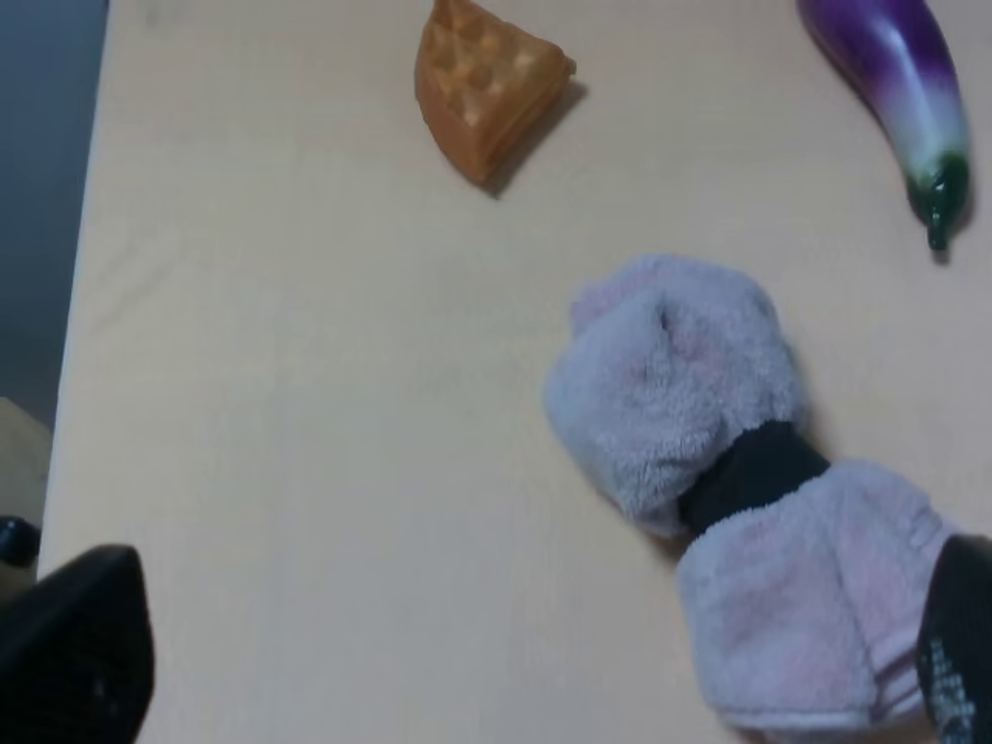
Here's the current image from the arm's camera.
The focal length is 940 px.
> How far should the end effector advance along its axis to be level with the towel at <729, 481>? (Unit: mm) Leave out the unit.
185
